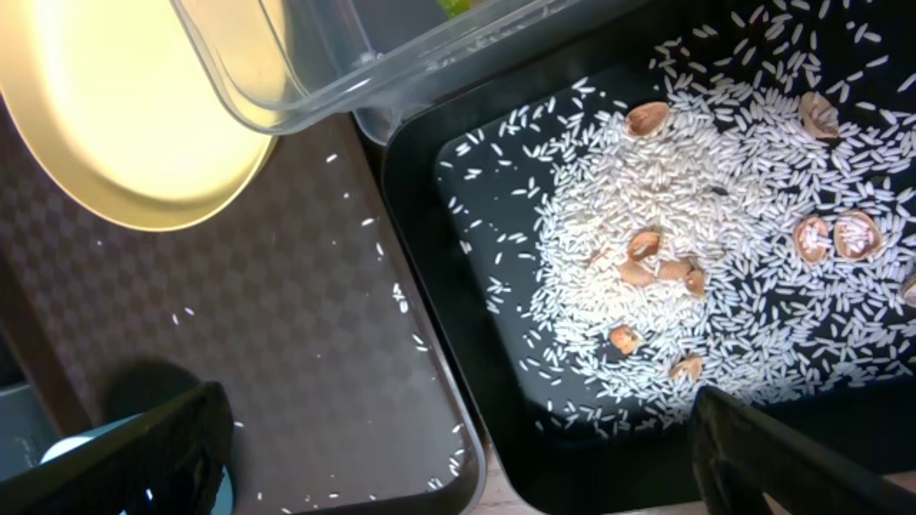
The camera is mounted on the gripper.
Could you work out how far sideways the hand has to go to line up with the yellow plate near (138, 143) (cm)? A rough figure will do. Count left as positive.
+18

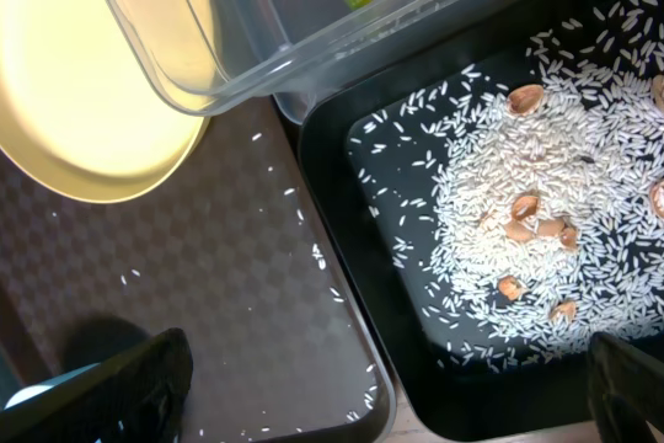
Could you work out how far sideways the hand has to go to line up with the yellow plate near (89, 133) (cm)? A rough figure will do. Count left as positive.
+19

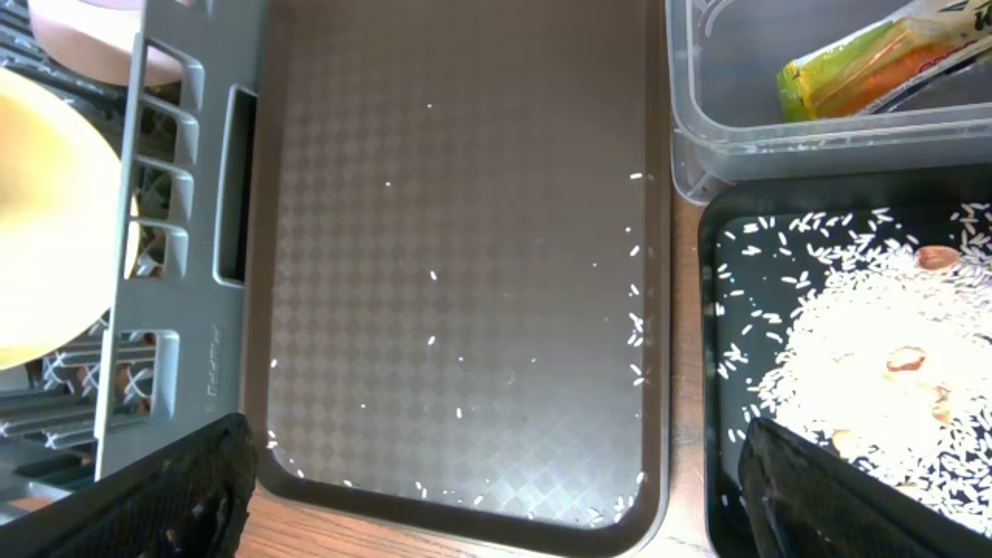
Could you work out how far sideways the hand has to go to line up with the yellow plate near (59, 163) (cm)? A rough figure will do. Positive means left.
+29

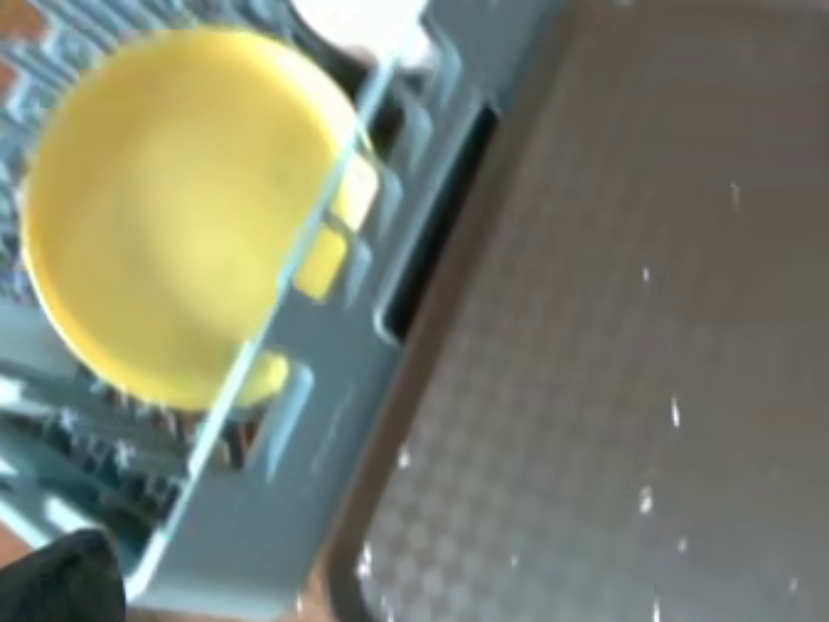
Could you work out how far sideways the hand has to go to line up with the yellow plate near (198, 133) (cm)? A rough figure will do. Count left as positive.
+15

